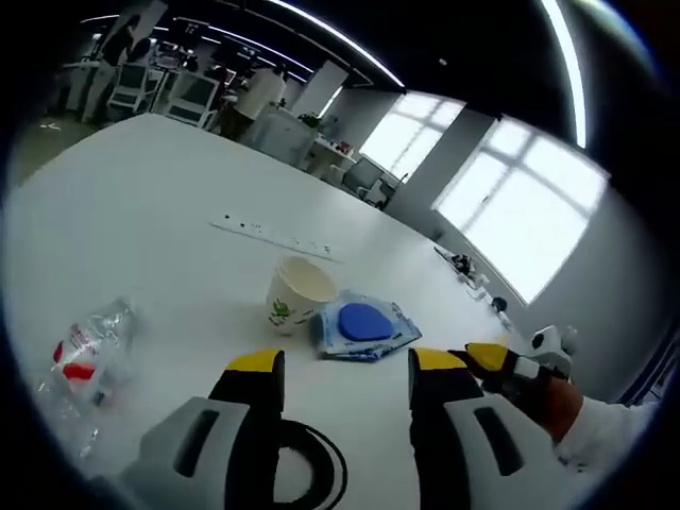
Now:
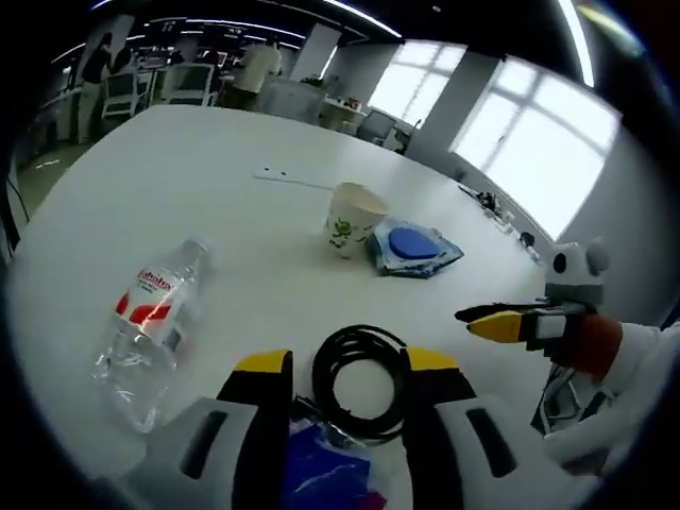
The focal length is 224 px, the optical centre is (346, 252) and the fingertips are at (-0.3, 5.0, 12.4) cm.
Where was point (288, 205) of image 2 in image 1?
[238, 265]
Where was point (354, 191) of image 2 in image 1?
[300, 270]
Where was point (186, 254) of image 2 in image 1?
[115, 315]
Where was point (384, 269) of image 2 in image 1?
[324, 354]
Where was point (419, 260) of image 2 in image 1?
[368, 343]
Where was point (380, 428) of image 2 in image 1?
[308, 507]
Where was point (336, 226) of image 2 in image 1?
[274, 306]
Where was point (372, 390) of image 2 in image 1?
[294, 479]
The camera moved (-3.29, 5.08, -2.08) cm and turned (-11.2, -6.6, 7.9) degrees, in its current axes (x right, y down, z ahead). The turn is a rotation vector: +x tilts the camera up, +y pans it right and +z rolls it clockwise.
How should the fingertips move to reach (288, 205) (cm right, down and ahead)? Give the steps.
Same point in image 1: (238, 265)
Lens distortion: too large to triangulate
Estimated depth ≈ 33.7 cm
Right of the camera ≈ -9.1 cm
Down from the camera ≈ -7.3 cm
Offset = (right, down, depth) - fingertips = (-9.1, -7.3, 33.7) - (-0.3, 5.0, 12.4) = (-8.8, -12.3, 21.3) cm
Between the fingers? no
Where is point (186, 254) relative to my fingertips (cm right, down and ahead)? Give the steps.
Same point in image 1: (115, 315)
Lens distortion: too large to triangulate
Estimated depth ≈ 14.3 cm
Right of the camera ≈ -12.6 cm
Down from the camera ≈ 0.2 cm
Offset = (right, down, depth) - fingertips = (-12.6, 0.2, 14.3) - (-0.3, 5.0, 12.4) = (-12.3, -4.8, 1.9) cm
Between the fingers? no
